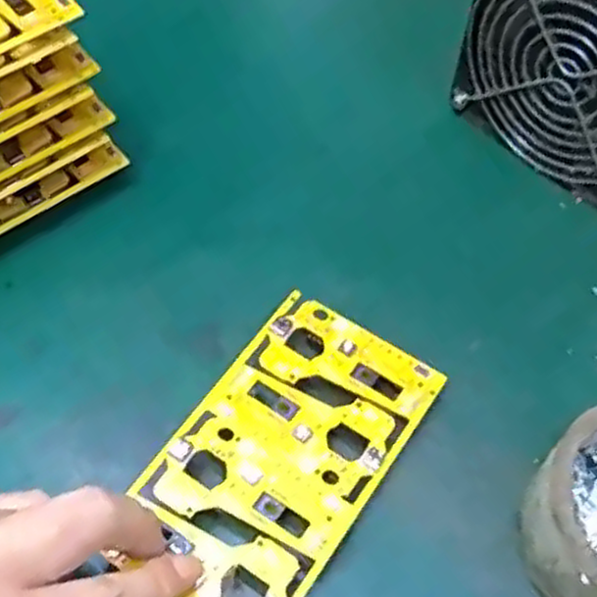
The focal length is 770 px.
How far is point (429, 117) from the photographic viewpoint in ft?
1.450

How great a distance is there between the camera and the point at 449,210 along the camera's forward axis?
0.402 meters

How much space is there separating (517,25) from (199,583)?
0.941 ft

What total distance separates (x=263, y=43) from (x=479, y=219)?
0.624 ft

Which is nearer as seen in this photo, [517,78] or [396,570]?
[396,570]

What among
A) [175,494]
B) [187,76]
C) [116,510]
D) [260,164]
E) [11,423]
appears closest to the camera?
[116,510]

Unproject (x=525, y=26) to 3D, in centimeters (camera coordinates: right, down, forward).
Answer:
(10.7, -12.7, 36.5)

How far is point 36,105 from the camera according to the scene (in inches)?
13.27

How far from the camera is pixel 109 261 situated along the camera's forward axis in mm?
381

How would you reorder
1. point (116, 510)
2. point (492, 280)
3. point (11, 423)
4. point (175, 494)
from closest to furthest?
point (116, 510) < point (175, 494) < point (11, 423) < point (492, 280)

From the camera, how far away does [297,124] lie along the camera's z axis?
44.8 centimetres

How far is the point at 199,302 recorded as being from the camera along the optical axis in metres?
0.369

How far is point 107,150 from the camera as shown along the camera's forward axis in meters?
0.386

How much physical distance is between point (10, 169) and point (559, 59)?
0.258 m

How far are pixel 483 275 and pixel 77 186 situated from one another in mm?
205

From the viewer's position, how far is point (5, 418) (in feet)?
1.093

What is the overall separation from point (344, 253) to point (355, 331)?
6.1 centimetres

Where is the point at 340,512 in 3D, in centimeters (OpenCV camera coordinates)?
(1.6, 8.3, 29.5)

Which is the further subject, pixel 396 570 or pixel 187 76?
pixel 187 76

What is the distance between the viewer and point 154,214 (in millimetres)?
397

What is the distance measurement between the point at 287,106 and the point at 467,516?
0.859 ft

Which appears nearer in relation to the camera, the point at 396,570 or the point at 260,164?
the point at 396,570

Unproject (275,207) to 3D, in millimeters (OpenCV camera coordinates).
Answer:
(-12, -48, 404)
